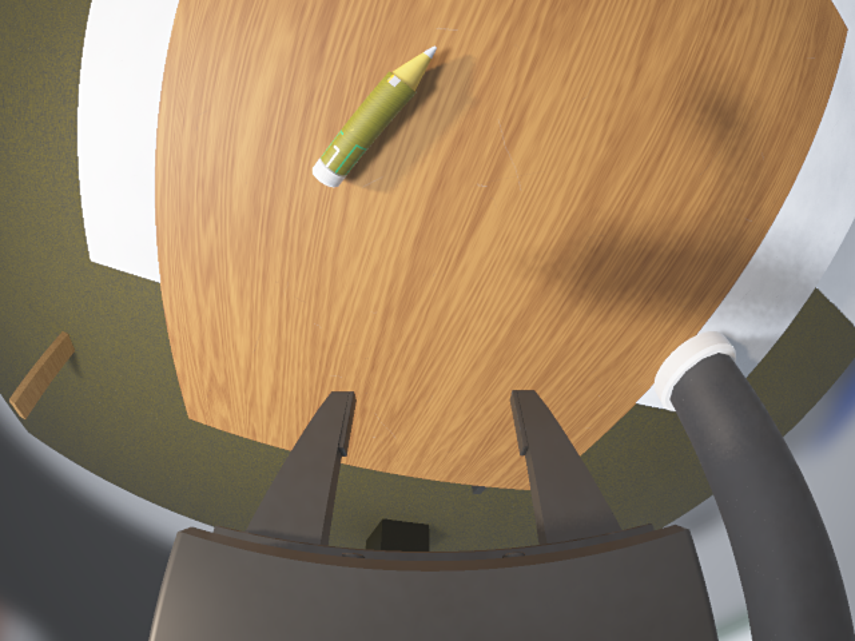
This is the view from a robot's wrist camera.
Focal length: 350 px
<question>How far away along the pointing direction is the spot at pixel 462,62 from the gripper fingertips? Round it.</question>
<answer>To be level with the spot at pixel 462,62, the gripper must still advance 0.11 m.</answer>
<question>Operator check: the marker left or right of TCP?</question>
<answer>Aligning the TCP with the marker requires a shift to the left.</answer>
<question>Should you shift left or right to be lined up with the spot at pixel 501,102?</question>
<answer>Aligning the TCP with the spot at pixel 501,102 requires a shift to the right.</answer>
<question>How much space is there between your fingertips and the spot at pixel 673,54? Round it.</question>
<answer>The gap from the gripper tips to the spot at pixel 673,54 is around 0.22 m.</answer>
